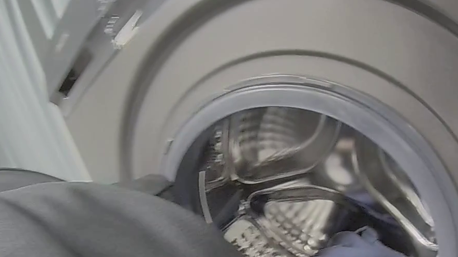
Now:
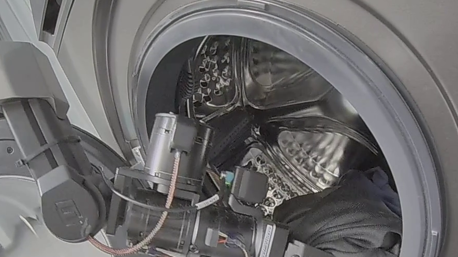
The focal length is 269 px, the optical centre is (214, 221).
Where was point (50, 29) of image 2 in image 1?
[65, 91]
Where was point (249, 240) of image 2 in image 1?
moved
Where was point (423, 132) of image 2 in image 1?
[449, 175]
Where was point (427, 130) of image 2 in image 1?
[452, 173]
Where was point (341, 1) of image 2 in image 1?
[389, 82]
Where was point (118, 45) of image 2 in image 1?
[151, 111]
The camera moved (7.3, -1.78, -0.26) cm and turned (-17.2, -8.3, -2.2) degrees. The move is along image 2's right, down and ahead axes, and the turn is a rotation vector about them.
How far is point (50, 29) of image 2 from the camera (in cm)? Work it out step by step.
In image 1: (65, 91)
Lens distortion: too large to triangulate
Depth by eye ≈ 30.0 cm
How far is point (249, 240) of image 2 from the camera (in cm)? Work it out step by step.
In image 1: it moved, so can't triangulate
Depth by eye ≈ 23.0 cm
